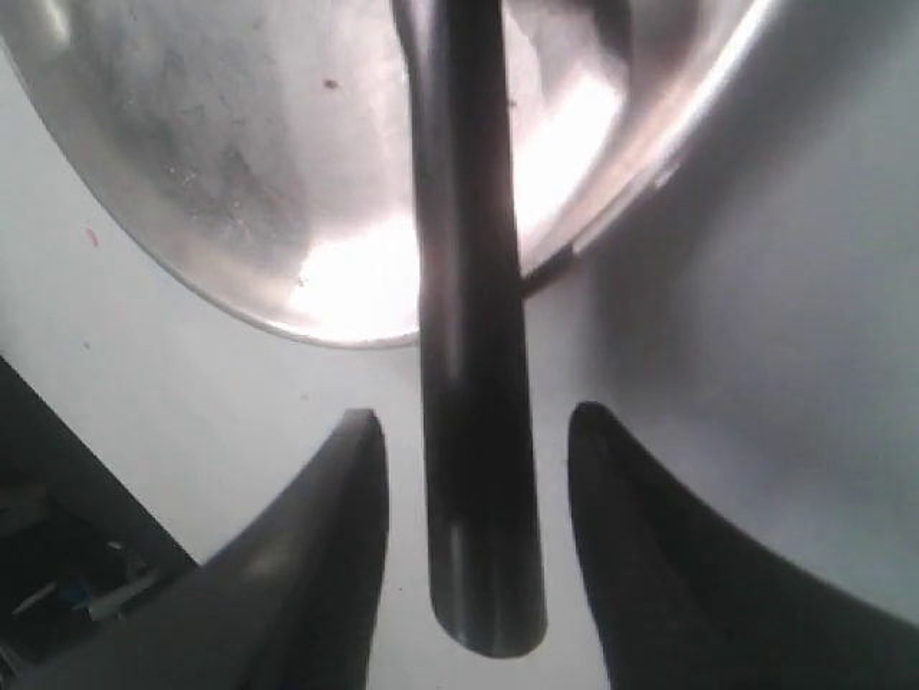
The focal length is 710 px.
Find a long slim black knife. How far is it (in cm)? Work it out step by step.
Position in the image: (474, 360)
Edge pixels: (419, 331), (524, 324)
Apparent size = √((524 - 419)² + (331 - 324)²) = 105 px
Physical size ≈ 1.7 cm
Distance from the camera = focal length × physical size / apparent size = 710 × 1.7 / 105 = 11.5 cm
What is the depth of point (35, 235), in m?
0.31
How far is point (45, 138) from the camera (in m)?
0.27
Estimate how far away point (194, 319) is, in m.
0.24
